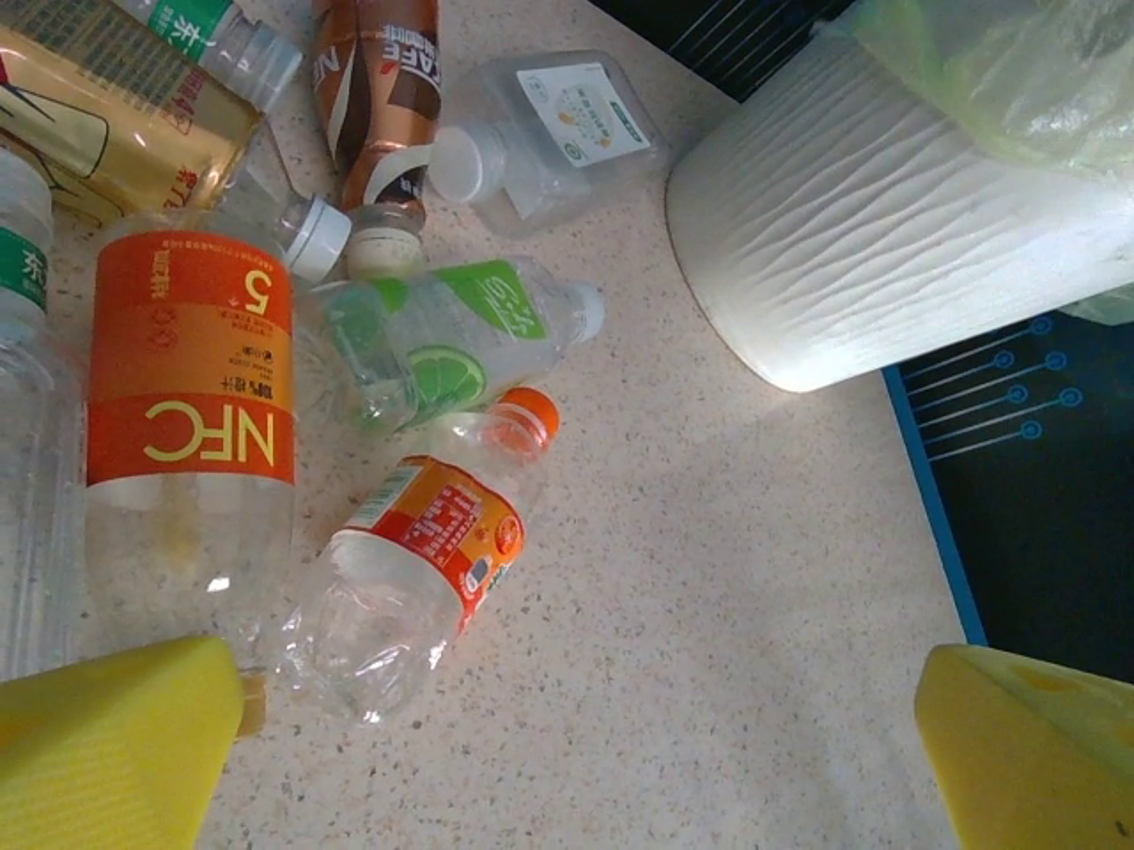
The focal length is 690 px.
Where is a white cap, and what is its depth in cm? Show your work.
Pixel: (312, 252)
Endpoints: (300, 277), (335, 209)
Apparent size = √((335 − 300)² + (277 − 209)²) = 76 px
Physical size ≈ 2.9 cm
Depth = focal length × physical size ÷ apparent size = 690 × 2.9 ÷ 76 = 26.3 cm
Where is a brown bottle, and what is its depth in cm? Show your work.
Pixel: (376, 80)
Endpoints: (328, 139), (433, 139)
Apparent size = 433 − 328 = 105 px
Physical size ≈ 4.6 cm
Depth = focal length × physical size ÷ apparent size = 690 × 4.6 ÷ 105 = 30.2 cm
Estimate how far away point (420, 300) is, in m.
0.26
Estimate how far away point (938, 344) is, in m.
0.47
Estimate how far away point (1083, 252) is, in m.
0.37
